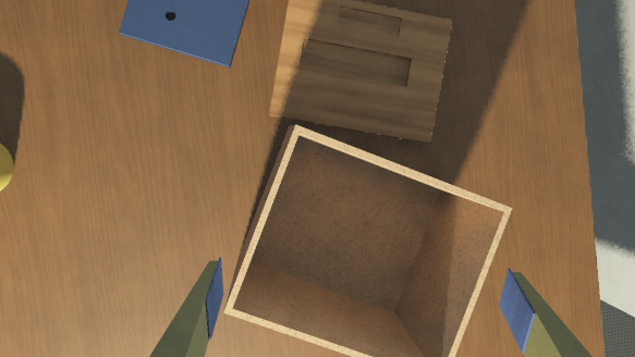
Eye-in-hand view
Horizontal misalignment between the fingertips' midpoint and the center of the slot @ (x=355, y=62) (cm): 10.2
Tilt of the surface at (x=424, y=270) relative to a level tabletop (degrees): 90
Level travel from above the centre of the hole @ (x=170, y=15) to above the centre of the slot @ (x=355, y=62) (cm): 13.5
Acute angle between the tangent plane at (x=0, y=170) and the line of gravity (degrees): 5
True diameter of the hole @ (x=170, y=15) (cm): 0.7
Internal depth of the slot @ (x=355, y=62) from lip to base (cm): 0.5
